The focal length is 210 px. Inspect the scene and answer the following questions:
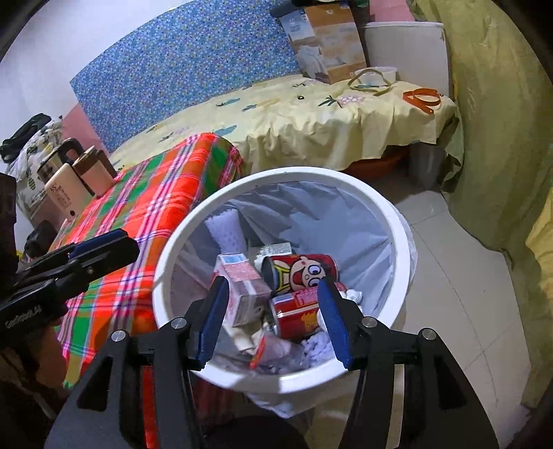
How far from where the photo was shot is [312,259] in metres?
0.25

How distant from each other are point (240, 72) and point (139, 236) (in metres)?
1.43

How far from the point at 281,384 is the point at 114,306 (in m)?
0.20

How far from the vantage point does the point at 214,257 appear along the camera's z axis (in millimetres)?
275

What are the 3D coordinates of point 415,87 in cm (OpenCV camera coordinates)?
(64.7, -62.9, 61.3)

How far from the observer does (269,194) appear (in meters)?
0.28

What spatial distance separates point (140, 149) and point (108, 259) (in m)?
1.15

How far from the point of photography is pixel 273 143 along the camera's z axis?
59.6 centimetres

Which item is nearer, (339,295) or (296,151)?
(339,295)

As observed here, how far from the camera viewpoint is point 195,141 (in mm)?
461

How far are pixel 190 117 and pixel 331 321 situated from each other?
1355 mm

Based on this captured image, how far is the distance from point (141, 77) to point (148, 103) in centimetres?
22.6

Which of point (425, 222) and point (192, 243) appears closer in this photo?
point (192, 243)

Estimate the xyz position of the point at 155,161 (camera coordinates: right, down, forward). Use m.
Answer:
(-0.286, -0.169, 0.459)

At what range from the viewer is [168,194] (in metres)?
0.31

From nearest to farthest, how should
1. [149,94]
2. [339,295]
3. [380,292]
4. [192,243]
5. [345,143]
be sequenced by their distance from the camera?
[339,295], [380,292], [192,243], [345,143], [149,94]

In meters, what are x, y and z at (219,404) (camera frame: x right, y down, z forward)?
(-0.063, 0.222, 0.194)

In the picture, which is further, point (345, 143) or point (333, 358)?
point (345, 143)

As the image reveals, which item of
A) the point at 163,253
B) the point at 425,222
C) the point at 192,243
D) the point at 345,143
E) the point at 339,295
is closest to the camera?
the point at 339,295

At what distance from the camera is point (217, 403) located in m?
0.19

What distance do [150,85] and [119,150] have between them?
1.743 feet

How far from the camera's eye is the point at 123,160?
3.107ft

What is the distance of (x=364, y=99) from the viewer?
23.11 inches
